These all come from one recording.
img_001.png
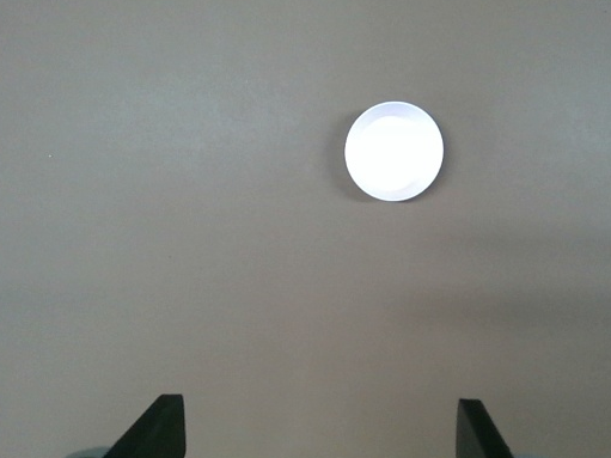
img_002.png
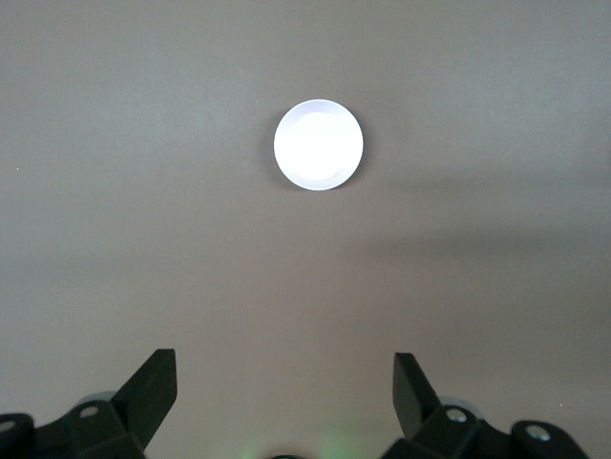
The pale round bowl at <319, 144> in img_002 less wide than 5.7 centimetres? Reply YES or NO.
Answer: NO
